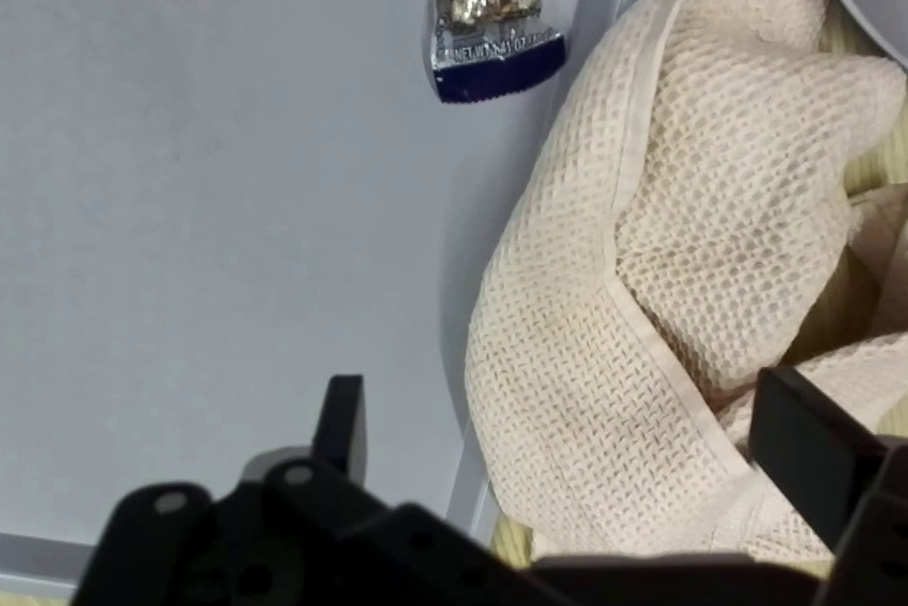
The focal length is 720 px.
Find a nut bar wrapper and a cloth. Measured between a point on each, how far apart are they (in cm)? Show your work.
Nut bar wrapper: pixel (498, 51), depth ≈ 24.7 cm
Cloth: pixel (687, 221), depth ≈ 25.2 cm
Gap in the image plane ≈ 8.8 cm
Depth gap = 25.2 - 24.7 = 0.5 cm
Straight-line distance = √(gap in the image plane² + depth gap²) = √(8.8² + 0.5²) = 8.8 cm
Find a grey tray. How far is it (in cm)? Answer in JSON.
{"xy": [151, 202], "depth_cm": 27.6}
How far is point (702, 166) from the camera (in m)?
0.24
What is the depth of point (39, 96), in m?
0.26
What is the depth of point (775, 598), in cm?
8.8
